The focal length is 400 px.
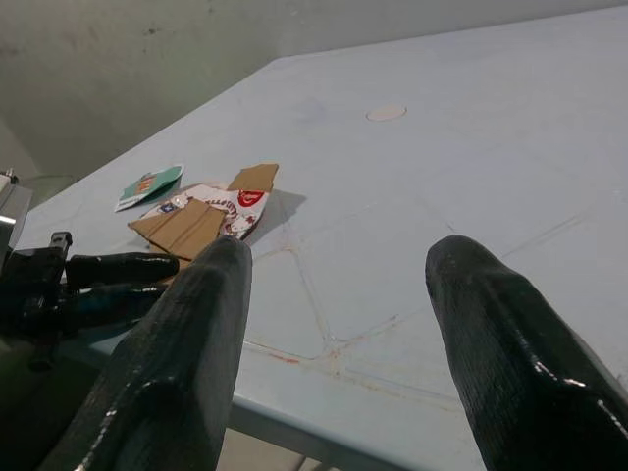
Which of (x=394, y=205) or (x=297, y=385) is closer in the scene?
(x=297, y=385)

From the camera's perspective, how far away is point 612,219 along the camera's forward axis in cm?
24.8

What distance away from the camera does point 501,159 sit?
1.085 ft

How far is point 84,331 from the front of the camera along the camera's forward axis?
10.90 inches

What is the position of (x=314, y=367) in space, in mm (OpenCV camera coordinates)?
(1, 74, 214)

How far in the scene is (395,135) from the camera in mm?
412

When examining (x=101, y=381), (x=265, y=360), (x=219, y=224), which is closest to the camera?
(x=101, y=381)

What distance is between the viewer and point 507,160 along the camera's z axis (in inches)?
12.90

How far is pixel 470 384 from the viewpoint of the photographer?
0.08 metres

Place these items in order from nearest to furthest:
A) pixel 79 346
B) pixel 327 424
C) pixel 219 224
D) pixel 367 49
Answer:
pixel 327 424, pixel 79 346, pixel 219 224, pixel 367 49

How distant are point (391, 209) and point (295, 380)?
0.508 feet

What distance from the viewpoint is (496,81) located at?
0.47 meters

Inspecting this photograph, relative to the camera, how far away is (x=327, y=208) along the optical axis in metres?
0.33

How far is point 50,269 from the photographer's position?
26.4cm

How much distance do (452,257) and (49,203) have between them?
564 mm

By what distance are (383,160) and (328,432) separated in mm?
257

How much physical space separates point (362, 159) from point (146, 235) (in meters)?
0.21

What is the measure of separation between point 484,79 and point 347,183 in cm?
25.7

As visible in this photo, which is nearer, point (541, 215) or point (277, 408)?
point (277, 408)

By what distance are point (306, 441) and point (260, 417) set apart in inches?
1.10

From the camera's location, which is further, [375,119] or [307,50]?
[307,50]

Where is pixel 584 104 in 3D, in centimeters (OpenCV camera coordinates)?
(25.7, -12.0, 37.2)

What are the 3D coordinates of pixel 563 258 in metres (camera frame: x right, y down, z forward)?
(0.148, 0.016, 0.233)
